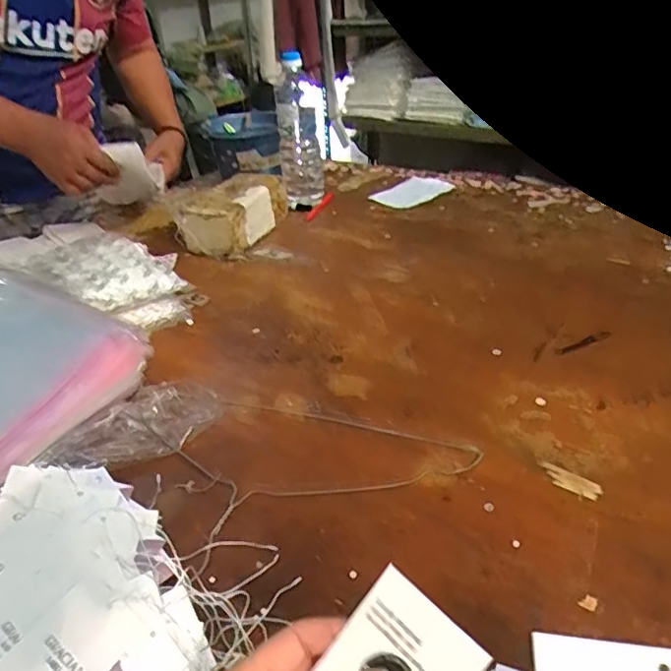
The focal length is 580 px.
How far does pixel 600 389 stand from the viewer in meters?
0.617

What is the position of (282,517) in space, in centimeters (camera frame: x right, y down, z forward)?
(-4.5, 15.5, 49.4)

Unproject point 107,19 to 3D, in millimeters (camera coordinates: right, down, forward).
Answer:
(-395, -548, 1002)

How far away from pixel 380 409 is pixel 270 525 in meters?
0.178

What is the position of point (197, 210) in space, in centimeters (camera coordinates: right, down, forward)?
(-21.6, -19.6, 90.5)

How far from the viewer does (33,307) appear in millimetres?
754

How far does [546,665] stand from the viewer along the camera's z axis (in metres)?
0.283

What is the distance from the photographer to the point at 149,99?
1.189m

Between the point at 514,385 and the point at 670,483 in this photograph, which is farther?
the point at 514,385

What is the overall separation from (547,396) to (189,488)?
0.376 meters

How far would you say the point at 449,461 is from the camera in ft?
1.761

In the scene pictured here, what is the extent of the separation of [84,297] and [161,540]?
0.384m

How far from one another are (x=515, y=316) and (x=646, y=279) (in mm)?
212

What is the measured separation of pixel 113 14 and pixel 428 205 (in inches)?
25.51

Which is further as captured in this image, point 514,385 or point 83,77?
point 83,77

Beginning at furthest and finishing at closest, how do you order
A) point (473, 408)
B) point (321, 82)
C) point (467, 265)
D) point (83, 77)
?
point (321, 82) → point (83, 77) → point (467, 265) → point (473, 408)

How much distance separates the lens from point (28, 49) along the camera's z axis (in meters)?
0.899

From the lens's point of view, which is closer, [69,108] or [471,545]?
[471,545]

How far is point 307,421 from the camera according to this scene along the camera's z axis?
0.602 meters

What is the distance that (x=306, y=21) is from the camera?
2100 mm

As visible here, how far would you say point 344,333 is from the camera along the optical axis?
2.458ft

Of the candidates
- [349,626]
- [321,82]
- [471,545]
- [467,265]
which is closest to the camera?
[349,626]

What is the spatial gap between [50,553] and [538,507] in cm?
38.7
